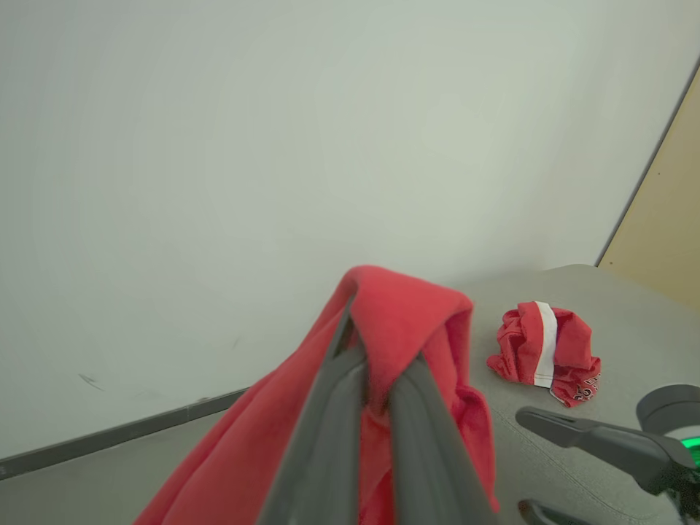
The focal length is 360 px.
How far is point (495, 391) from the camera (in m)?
0.590
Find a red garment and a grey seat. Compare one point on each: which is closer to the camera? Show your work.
Red garment: at (543, 358), depth ≈ 56.3 cm
Grey seat: at (660, 345), depth ≈ 84.2 cm
Compare the depths: 56.3 < 84.2
Closer to the camera: red garment
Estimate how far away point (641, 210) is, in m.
1.827
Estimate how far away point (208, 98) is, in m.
0.562
